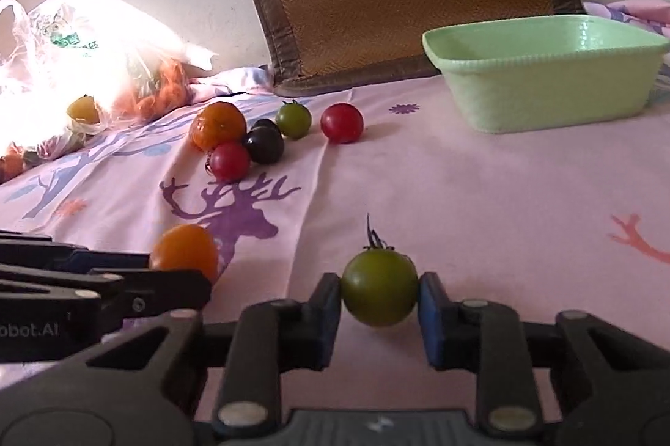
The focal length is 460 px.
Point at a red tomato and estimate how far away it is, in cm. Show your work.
Location: (342, 121)
Edge pixels: (320, 123), (363, 123)
Size in the image = 363 - 320 = 43 px
Physical size: about 3.1 cm
Depth = focal length * physical size / size in the image = 460 * 3.1 / 43 = 33.2 cm
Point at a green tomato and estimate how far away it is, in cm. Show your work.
Location: (379, 285)
Edge pixels: (379, 247), (379, 327)
Size in the image = 327 - 247 = 80 px
Physical size: about 2.5 cm
Depth = focal length * physical size / size in the image = 460 * 2.5 / 80 = 14.4 cm
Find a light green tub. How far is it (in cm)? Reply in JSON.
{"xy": [538, 72], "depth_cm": 26.1}
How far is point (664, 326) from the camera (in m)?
0.138
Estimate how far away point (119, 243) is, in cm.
24.9
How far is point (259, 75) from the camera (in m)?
0.549
